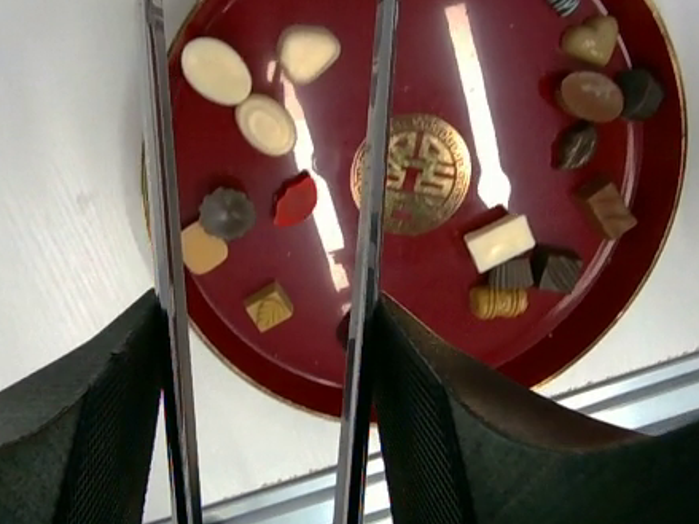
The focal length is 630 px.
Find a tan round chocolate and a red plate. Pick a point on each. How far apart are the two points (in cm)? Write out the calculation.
Tan round chocolate: at (588, 94), depth ≈ 33.9 cm
Red plate: at (478, 58), depth ≈ 34.7 cm
Gap across the image ≈ 6.2 cm
Depth gap = 34.7 − 33.9 = 0.8 cm
Distance = √(gap across the image² + depth gap²) = √(6.2² + 0.8²) = 6.3 cm
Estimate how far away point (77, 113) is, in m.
0.342
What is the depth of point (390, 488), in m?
0.117
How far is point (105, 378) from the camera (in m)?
0.093
